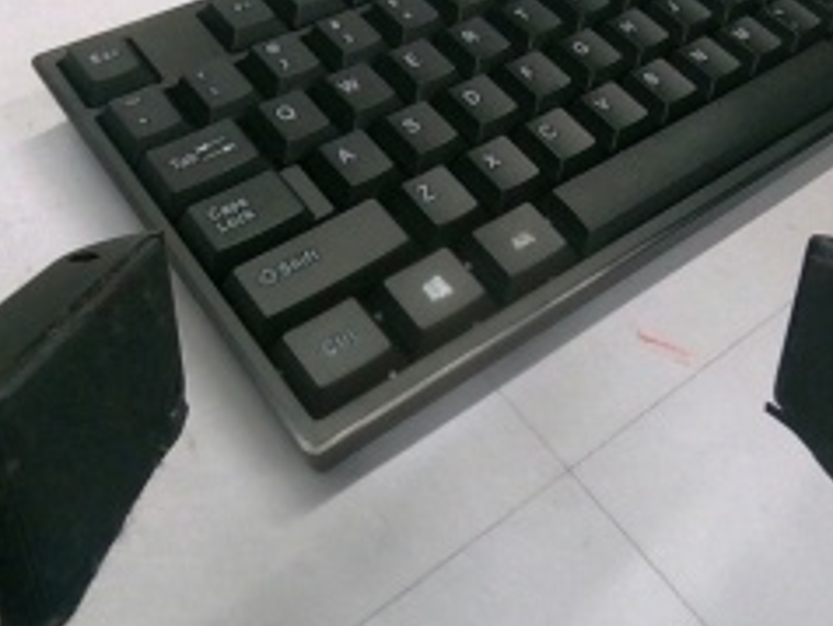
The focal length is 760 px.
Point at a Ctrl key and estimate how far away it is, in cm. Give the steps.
Pixel: (334, 354)
Edges: (290, 383), (380, 329)
Apparent size = sqrt((380 - 290)**2 + (383 - 329)**2) = 105 px
True size ~ 2.0 cm
Depth = focal length * true size / apparent size = 760 * 2.0 / 105 = 14.5 cm
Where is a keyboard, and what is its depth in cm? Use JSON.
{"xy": [411, 134], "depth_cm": 17.8}
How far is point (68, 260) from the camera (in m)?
0.09
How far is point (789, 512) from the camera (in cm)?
15.7
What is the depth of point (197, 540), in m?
0.14
